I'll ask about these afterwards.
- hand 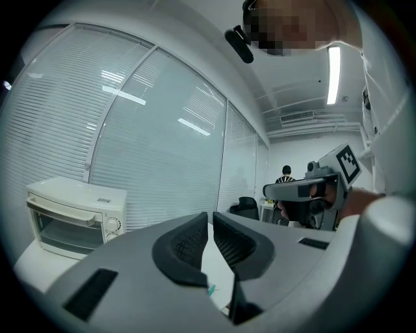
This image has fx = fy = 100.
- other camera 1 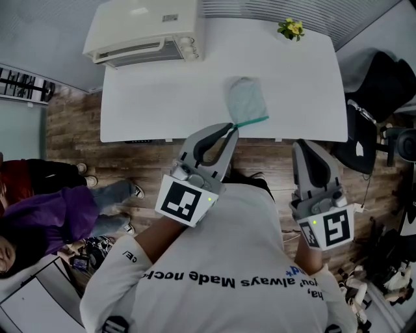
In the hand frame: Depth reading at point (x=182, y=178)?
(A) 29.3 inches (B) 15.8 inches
(A)
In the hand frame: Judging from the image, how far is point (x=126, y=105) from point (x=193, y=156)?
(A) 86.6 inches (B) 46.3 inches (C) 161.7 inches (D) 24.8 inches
(D)
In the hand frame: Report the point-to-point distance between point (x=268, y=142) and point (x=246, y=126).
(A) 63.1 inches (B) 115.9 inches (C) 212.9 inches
(A)
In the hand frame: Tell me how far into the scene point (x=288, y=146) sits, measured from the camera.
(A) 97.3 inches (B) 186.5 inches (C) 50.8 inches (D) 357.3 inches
(A)
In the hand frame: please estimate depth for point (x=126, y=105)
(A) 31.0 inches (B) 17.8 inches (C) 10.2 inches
(B)
